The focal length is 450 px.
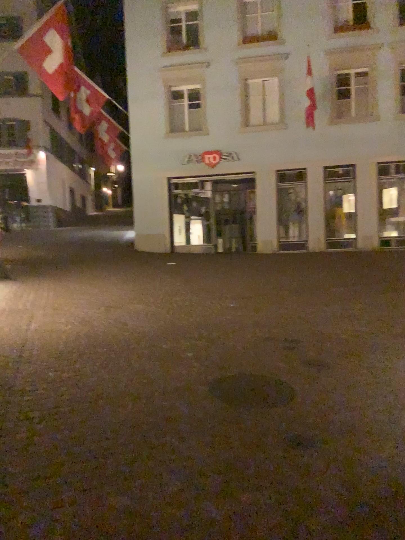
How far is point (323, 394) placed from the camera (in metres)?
3.62

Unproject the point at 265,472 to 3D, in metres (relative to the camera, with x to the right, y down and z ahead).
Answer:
(0.37, 1.19, 2.56)

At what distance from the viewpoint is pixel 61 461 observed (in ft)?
8.77

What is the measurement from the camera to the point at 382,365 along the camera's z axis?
13.8 ft

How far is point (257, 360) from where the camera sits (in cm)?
439

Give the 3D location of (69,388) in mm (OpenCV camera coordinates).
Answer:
(-1100, 1034, 3746)

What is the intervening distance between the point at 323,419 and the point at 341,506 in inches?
37.9

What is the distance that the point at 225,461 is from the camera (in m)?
2.67

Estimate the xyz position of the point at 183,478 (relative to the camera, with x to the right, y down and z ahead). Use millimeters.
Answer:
(-101, 1198, 2506)

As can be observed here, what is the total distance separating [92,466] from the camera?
8.63 feet

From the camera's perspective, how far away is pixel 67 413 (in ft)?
10.8

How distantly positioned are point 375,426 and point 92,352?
9.18 feet

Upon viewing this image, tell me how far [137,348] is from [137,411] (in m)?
1.49

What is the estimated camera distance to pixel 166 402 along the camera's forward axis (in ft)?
11.4

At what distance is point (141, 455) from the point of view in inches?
108
